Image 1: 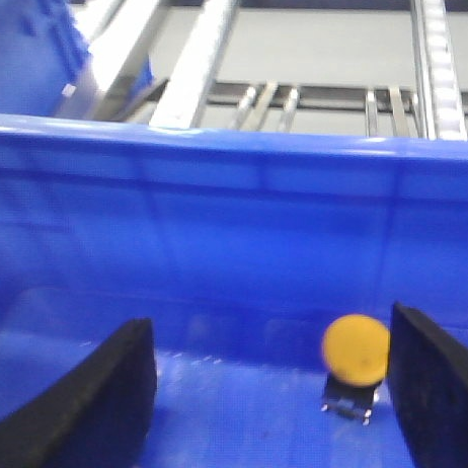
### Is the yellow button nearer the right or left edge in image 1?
right

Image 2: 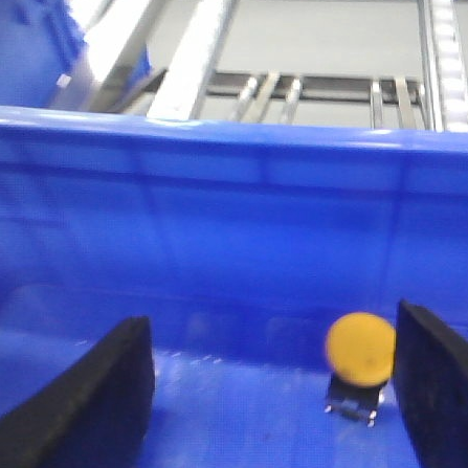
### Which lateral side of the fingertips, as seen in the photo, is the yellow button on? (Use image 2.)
right

